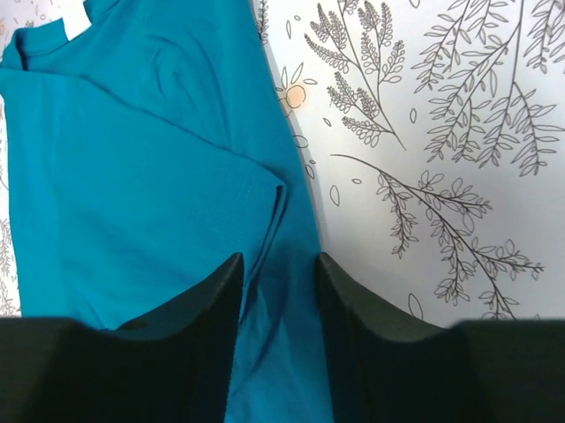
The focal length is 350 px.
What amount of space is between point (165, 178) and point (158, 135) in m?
0.026

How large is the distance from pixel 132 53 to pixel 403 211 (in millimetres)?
184

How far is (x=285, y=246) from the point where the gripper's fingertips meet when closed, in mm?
8

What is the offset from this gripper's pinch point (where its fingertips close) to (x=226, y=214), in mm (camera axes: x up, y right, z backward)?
(20, -26, -18)

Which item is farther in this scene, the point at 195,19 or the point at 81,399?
the point at 195,19

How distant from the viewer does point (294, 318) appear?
153mm

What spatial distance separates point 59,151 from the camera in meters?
0.235

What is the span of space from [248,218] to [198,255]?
37mm

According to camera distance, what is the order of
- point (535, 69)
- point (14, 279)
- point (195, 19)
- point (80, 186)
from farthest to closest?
point (14, 279), point (80, 186), point (195, 19), point (535, 69)

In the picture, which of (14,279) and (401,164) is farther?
(14,279)

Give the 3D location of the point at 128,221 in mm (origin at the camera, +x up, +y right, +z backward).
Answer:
(-4, -90, -202)

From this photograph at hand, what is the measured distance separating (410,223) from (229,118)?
0.322ft

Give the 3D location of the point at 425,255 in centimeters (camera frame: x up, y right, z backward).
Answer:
(-1.5, 5.5, -13.3)

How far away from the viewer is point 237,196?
0.163 meters

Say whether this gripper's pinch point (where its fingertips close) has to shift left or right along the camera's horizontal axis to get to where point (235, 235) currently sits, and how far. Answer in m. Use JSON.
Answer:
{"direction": "left", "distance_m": 0.021}

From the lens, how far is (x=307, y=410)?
0.151 meters

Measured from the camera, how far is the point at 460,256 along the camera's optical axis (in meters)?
0.127

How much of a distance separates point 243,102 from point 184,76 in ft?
0.146

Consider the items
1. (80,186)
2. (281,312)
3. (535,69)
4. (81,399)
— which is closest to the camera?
(81,399)

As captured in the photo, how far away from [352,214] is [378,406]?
93 mm

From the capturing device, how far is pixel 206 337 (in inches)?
3.09

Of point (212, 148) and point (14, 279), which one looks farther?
point (14, 279)

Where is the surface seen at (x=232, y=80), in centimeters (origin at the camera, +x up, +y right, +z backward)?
(6.7, -2.5, -17.1)

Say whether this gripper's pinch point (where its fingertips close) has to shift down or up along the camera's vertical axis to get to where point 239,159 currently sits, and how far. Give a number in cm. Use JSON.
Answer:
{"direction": "up", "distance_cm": 4.5}

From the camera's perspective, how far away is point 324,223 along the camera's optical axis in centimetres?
15.3

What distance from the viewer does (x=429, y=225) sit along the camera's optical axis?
133mm

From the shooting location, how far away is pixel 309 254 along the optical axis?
5.96 inches
